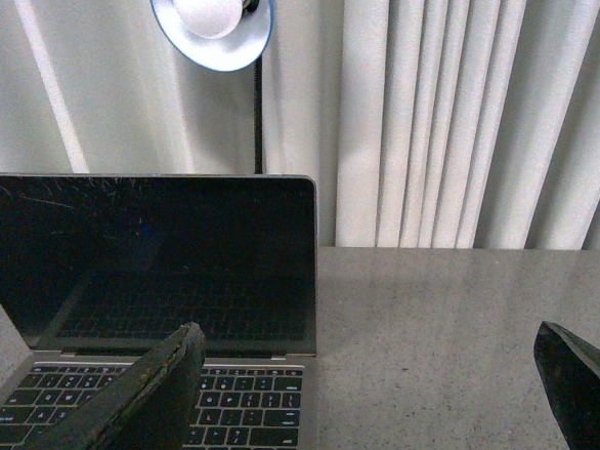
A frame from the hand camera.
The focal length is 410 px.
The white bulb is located 0.354 m from the end effector's fingertips.
